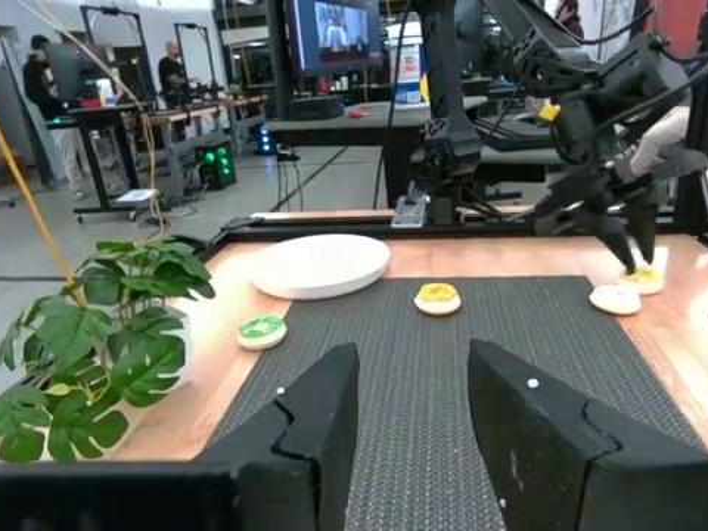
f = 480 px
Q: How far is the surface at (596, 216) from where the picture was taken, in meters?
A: around 0.531 m
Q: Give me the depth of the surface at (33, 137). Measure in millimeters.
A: around 5094 mm
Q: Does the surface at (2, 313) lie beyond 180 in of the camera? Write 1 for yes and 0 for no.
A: 0
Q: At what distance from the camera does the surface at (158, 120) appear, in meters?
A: around 4.519 m
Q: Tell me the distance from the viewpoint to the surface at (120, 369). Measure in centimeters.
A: around 34.3 cm
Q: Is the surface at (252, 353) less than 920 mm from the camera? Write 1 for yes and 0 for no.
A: 1
